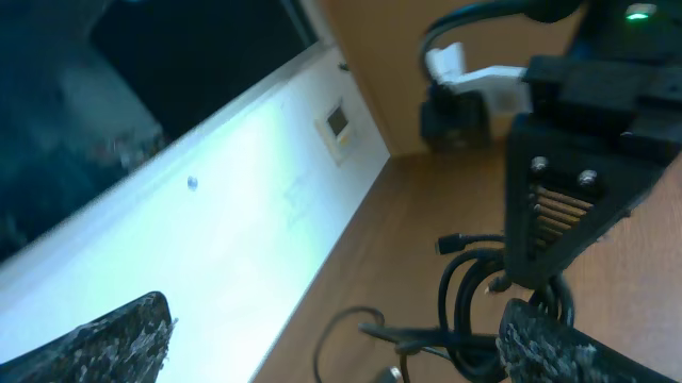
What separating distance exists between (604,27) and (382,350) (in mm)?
508

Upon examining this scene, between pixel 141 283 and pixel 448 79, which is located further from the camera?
pixel 141 283

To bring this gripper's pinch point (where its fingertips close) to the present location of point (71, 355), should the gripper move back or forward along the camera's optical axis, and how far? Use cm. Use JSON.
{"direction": "back", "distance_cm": 3.5}

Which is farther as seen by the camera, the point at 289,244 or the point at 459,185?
the point at 459,185

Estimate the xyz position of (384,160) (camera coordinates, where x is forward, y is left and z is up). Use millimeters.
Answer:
(1065, -130, 99)

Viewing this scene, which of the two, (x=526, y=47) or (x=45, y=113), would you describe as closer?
(x=45, y=113)

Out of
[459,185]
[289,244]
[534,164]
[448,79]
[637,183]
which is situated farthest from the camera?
[459,185]

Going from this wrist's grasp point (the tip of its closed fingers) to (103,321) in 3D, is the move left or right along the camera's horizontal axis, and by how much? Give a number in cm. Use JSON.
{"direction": "left", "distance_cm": 4.9}

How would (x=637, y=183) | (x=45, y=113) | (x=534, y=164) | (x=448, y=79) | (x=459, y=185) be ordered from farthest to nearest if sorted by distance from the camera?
(x=459, y=185) > (x=45, y=113) > (x=448, y=79) > (x=534, y=164) > (x=637, y=183)

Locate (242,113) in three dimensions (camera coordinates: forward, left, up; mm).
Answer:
(681, 195, 156)

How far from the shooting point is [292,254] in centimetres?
72.9

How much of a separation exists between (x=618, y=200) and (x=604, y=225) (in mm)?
12

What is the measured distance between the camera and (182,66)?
0.645 meters

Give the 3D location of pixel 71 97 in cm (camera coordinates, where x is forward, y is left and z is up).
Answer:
(51.7, 40.7, 14.4)

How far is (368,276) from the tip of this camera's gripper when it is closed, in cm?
62.3

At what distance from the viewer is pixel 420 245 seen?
0.705m

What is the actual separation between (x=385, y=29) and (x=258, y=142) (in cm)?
44.5

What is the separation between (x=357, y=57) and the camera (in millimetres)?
946

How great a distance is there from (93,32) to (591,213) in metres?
0.696

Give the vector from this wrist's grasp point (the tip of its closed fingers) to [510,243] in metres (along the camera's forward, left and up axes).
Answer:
(0.086, -0.090, 0.007)

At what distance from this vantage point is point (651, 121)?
0.457ft

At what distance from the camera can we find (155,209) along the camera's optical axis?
0.524m

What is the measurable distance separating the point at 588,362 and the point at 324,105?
2.777ft

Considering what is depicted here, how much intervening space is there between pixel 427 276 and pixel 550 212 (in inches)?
18.99

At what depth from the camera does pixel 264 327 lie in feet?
2.142

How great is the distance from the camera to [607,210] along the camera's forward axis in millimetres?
155

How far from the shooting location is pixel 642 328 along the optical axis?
407 millimetres
